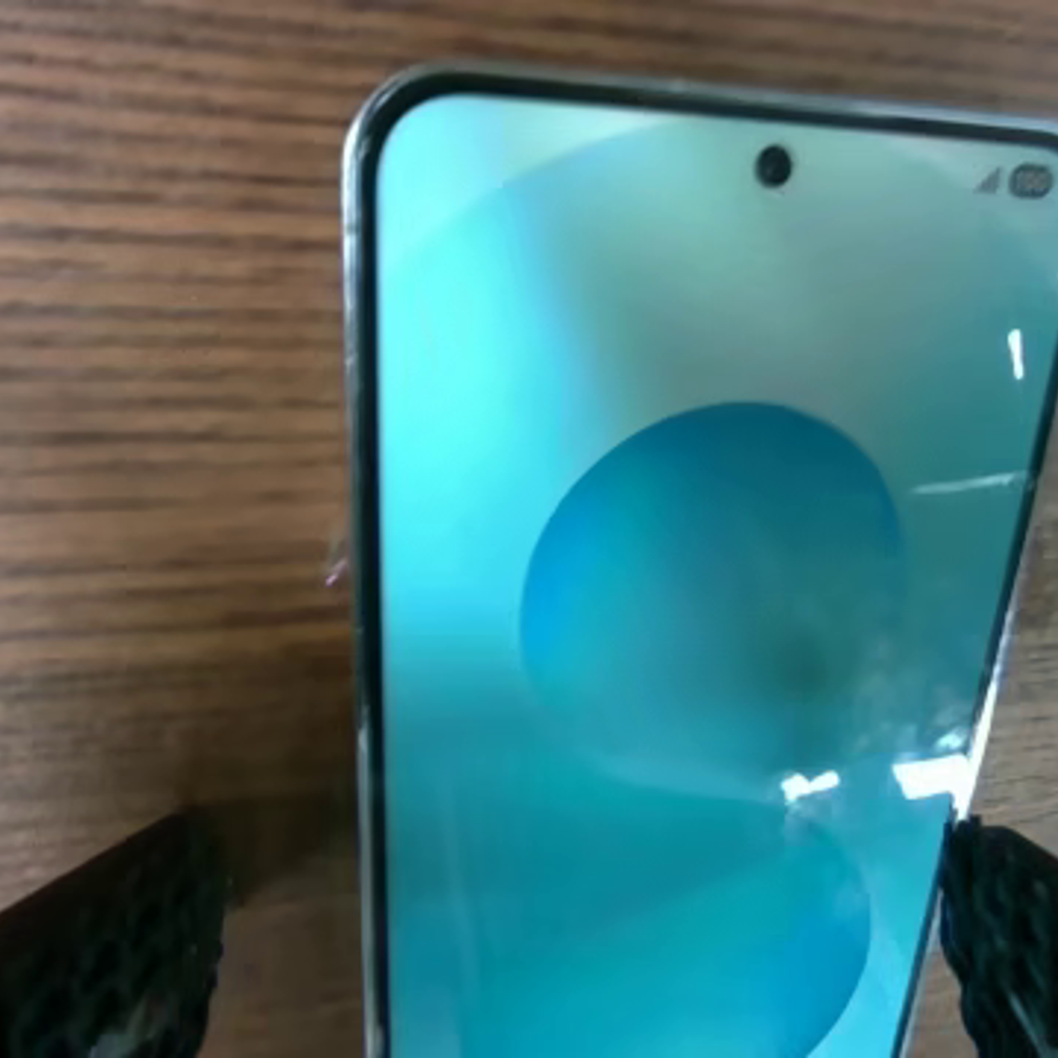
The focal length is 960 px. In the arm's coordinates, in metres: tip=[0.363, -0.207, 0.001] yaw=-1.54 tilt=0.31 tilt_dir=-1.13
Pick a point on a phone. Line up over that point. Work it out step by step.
Phone: at (718, 295)
Where the gripper would land: (576, 836)
Error right in the picture ≈ 0.013 m
Error up in the picture ≈ 0.056 m
Picture right, in the arm's axes = (cos(yaw), sin(yaw)) = (cos(-1.54), sin(-1.54)) = (0.031, -1.000)
Picture up, in the arm's axes = (-sin(yaw), cos(yaw)) = (1.000, 0.031)
Move = error right × picture right + error up × picture up = 0.013 × (0.031, -1.000) + 0.056 × (1.000, 0.031) = (0.056, -0.011) m
New position = tip + move = (0.363, -0.207) + (0.056, -0.011) = (0.419, -0.218) m
Distance to move = √(0.056² + (-0.011)²) = 0.057 m
Lined up to begin with (within 0.02 m)? 0.057 ≥ 0.02, so no
